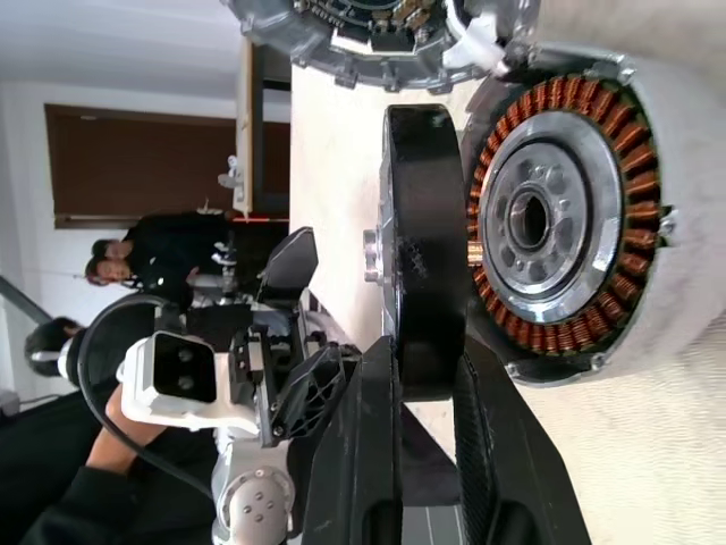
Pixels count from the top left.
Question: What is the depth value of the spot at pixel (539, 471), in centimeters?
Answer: 6.2 cm

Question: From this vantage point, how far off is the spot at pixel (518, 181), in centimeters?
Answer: 12.7 cm

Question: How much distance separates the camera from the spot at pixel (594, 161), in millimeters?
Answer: 103 mm

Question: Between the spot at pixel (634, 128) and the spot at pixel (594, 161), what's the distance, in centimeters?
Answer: 1.1 cm

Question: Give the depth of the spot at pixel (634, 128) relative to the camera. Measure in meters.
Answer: 0.094 m

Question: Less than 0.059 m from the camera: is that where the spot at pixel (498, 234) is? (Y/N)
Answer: N

